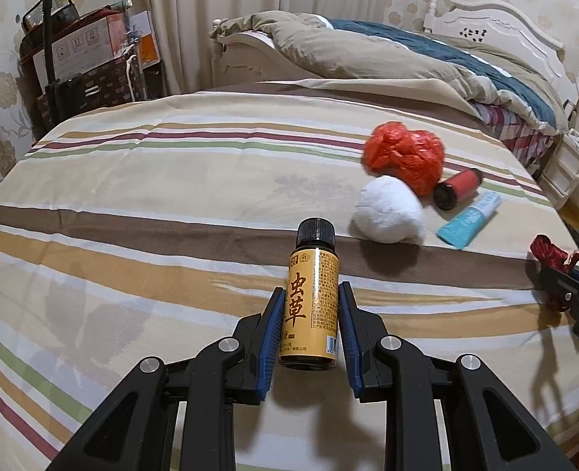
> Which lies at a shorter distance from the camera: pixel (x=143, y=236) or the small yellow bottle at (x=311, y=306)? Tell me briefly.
The small yellow bottle at (x=311, y=306) is the nearer one.
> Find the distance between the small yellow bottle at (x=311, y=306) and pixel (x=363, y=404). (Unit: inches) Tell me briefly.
I get 2.3 inches.
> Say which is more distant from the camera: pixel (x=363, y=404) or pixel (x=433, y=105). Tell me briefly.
I'd go with pixel (x=433, y=105).
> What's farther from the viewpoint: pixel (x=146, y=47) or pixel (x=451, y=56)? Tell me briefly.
Pixel (x=146, y=47) is the farther one.
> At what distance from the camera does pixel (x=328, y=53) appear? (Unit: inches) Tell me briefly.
Its depth is about 18.4 inches.
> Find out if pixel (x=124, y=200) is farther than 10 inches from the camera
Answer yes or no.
No.
